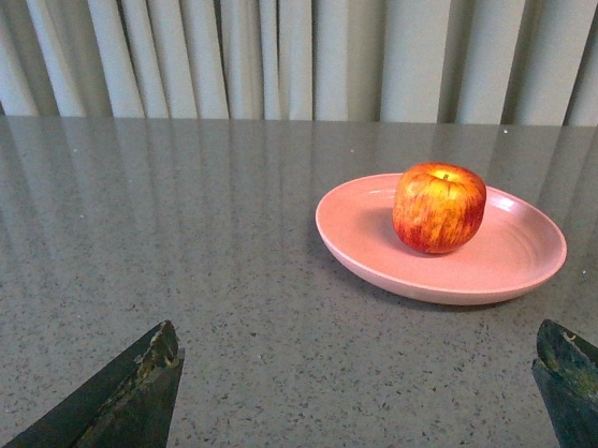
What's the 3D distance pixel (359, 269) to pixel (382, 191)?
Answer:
Best guess: 151 mm.
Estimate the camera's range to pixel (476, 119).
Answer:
Roughly 711 mm from the viewpoint.
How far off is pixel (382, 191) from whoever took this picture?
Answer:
Around 420 mm.
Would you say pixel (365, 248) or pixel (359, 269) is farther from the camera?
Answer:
pixel (365, 248)
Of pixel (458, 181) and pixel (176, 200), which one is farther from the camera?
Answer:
Pixel (176, 200) is further.
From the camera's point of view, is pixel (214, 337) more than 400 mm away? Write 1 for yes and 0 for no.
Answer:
0
